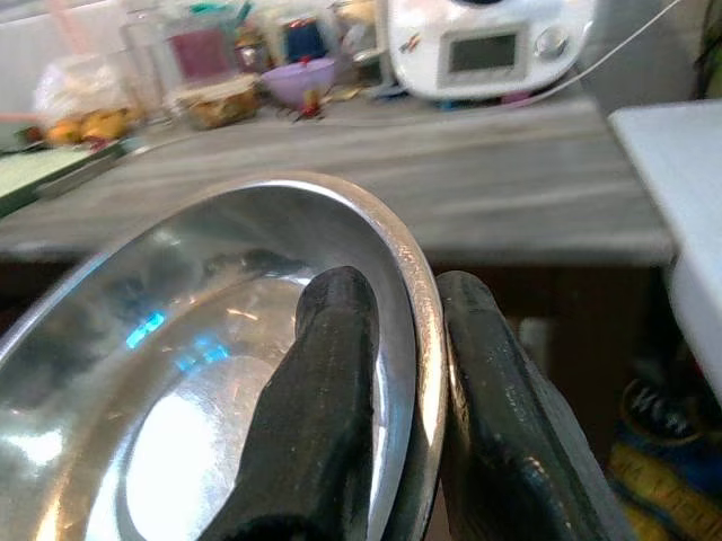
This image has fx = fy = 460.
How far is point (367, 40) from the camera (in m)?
0.859
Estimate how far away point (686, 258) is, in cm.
27.0
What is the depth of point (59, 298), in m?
0.156
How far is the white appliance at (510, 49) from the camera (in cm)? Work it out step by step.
Real size ~ 26.0 cm
Opposite edges: (389, 49), (581, 49)
Size in pixels = 581 - 389 = 192 px
Distance = focal length * real size / size in pixels = 460 * 26.0 / 192 = 62.3 cm
